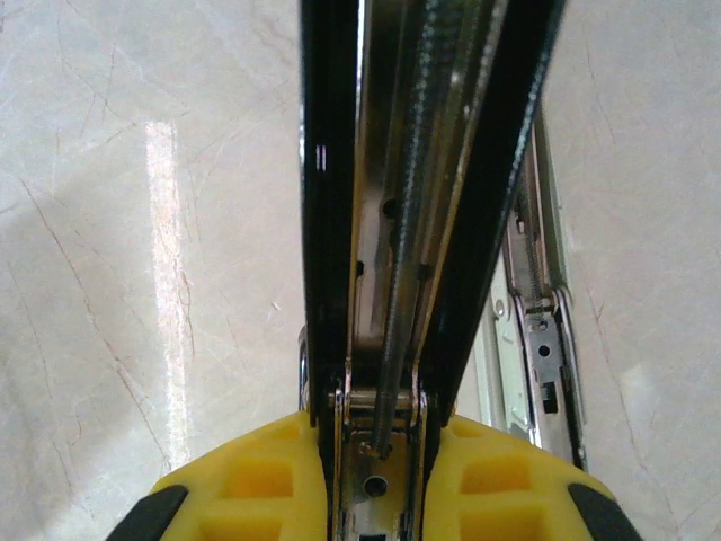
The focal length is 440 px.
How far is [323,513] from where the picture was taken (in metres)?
0.060

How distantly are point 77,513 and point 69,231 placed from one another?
0.112 meters

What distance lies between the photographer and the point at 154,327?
17.5cm

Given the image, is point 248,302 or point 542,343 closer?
point 542,343

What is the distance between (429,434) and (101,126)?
0.176 meters

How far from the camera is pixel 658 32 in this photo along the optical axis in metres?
0.174

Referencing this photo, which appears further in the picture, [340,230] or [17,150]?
[17,150]

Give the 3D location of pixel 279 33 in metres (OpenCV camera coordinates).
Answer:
(-0.030, -0.096, 0.177)

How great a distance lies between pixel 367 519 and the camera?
0.267 feet

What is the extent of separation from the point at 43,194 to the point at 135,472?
0.118 meters

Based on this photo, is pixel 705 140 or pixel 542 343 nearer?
pixel 542 343

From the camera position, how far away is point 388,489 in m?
0.081

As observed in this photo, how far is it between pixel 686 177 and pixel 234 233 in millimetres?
180

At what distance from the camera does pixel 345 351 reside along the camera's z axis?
0.073 meters

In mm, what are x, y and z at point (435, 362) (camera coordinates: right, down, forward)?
(13, 15, 74)

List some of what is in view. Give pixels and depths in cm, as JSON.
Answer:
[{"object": "black stapler", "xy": [417, 169], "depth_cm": 5.5}]

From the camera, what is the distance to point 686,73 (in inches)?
6.84

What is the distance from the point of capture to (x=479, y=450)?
73mm
